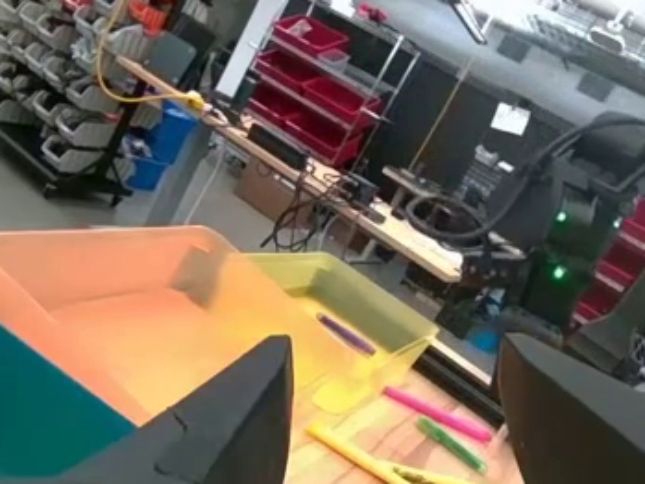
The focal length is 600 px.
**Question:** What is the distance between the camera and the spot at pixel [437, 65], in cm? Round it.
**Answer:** around 523 cm

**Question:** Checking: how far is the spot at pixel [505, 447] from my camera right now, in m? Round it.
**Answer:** around 0.68 m

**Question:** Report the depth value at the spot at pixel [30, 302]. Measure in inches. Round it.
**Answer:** around 13 in

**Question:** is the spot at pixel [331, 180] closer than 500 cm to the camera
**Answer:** yes

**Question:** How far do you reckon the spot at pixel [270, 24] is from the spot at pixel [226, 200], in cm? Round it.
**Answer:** around 191 cm

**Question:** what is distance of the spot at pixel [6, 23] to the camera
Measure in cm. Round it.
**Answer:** around 309 cm

